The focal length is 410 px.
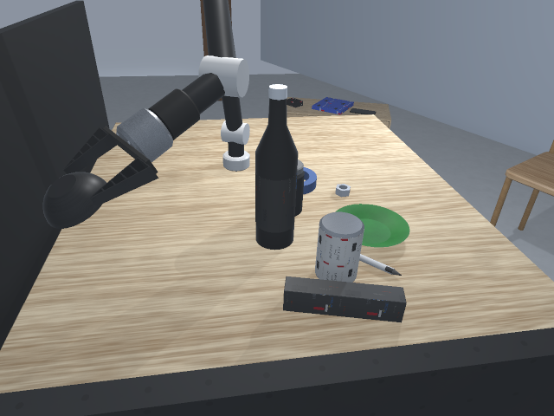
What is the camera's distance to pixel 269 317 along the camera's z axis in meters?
0.635

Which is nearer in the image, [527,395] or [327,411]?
[327,411]

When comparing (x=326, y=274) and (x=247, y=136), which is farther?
(x=247, y=136)

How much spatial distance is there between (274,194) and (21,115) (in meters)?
0.482

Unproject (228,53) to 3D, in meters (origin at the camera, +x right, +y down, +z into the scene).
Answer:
(-0.071, -0.228, 0.600)

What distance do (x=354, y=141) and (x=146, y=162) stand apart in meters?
0.863

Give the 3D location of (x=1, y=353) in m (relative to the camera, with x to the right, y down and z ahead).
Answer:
(-0.385, 0.203, 0.568)

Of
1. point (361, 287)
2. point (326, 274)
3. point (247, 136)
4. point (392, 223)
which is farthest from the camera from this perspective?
point (247, 136)

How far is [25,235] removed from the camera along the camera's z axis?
2.377ft

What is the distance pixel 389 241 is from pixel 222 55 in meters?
0.465

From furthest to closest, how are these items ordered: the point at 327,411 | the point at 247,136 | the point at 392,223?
1. the point at 247,136
2. the point at 392,223
3. the point at 327,411

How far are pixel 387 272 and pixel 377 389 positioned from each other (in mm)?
503

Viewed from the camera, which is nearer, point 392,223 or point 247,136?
point 392,223

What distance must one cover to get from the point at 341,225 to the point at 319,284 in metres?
0.101

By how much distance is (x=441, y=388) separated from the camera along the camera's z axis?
0.255 metres

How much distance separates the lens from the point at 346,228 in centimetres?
65.5

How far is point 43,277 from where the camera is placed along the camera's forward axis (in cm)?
70.1

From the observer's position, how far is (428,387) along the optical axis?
0.252 metres

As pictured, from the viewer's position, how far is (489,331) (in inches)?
24.47

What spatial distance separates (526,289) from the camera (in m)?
0.704

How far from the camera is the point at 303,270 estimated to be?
2.401 ft

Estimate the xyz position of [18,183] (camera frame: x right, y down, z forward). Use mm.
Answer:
(-452, -43, 711)

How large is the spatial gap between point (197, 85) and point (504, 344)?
0.478 metres
